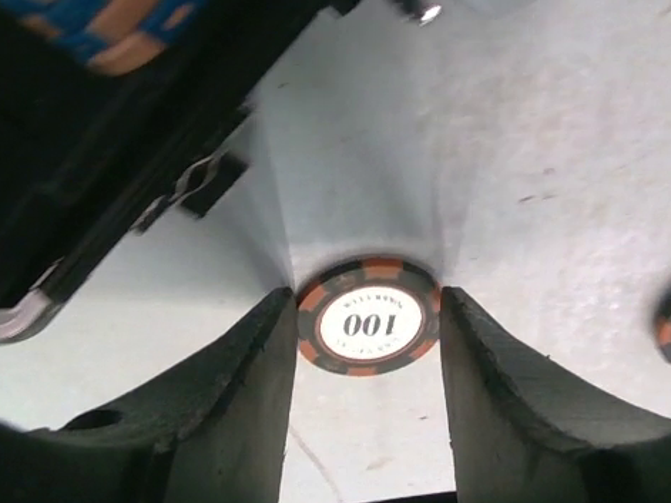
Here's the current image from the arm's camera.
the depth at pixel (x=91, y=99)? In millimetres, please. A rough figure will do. 76 mm
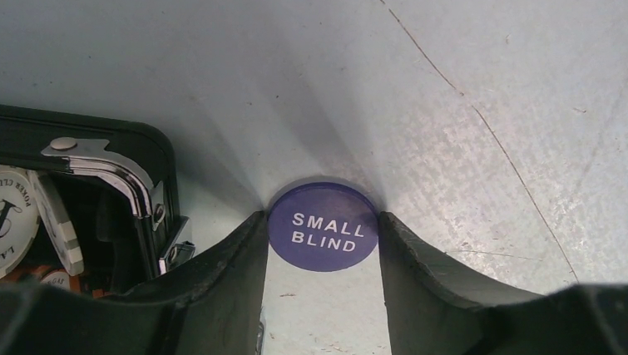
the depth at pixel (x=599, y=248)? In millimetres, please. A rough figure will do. 157 mm
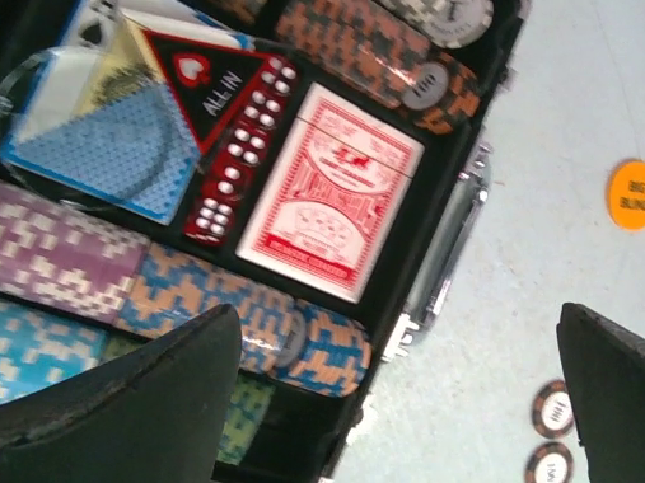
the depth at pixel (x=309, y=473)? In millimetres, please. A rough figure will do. 270 mm
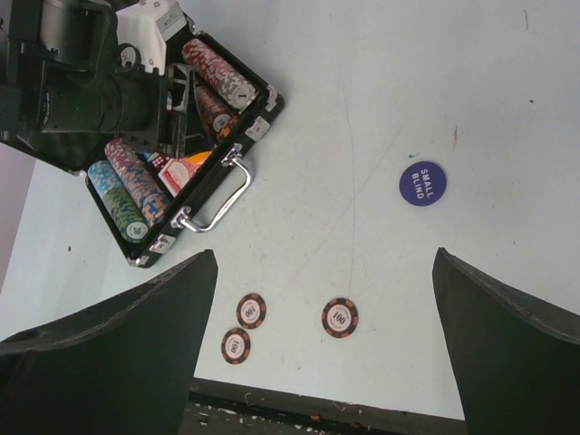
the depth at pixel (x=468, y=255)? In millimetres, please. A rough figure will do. 351 mm
